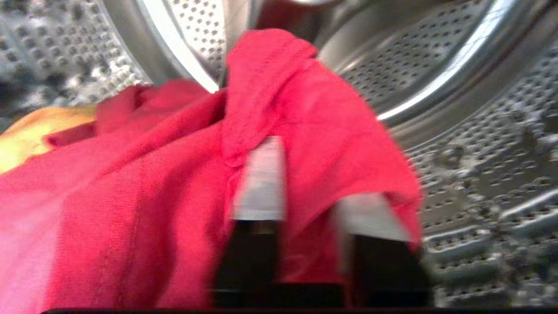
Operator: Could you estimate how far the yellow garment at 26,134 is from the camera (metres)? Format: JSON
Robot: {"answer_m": 0.211}
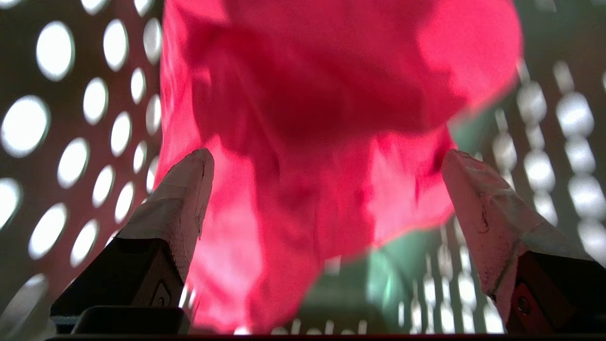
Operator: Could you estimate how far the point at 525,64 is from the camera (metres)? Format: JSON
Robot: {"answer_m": 0.179}
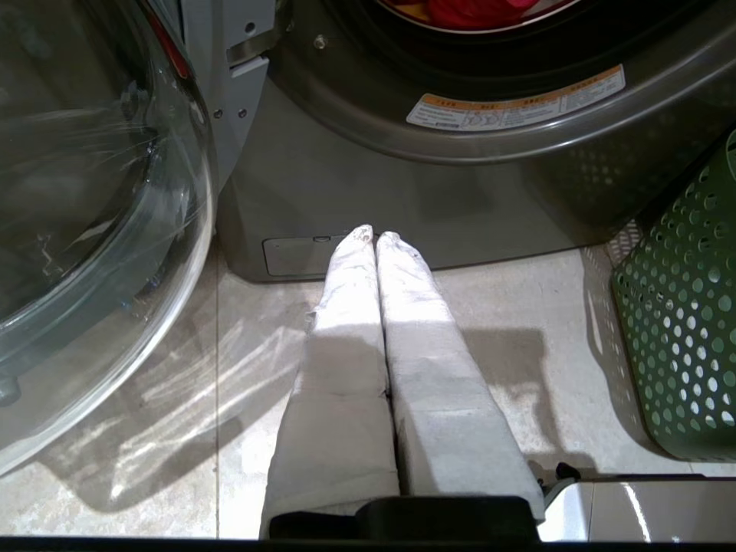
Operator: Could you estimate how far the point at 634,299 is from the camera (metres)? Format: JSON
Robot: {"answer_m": 0.773}
